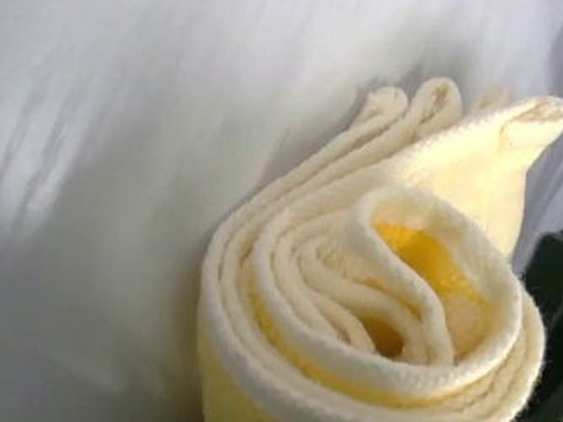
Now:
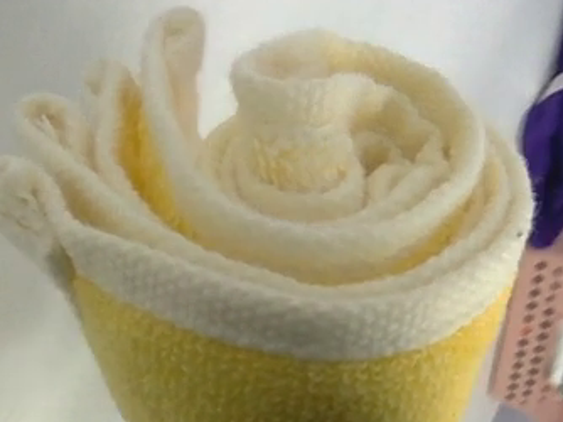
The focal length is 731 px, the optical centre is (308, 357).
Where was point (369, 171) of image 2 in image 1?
moved
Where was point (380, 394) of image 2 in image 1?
moved
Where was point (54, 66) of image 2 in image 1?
out of view
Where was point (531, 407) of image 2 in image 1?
out of view
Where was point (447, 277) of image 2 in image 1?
moved
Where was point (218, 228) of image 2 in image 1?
moved
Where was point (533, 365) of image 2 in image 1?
out of view
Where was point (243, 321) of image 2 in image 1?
moved
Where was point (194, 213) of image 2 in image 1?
moved
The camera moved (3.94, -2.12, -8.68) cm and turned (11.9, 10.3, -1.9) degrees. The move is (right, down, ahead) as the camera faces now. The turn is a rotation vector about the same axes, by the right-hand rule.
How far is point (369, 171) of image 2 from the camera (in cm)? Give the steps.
In image 1: it moved, so can't triangulate
Depth by eye: about 9.1 cm
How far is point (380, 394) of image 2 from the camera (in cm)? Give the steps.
In image 1: it moved, so can't triangulate
Depth by eye: about 8.2 cm
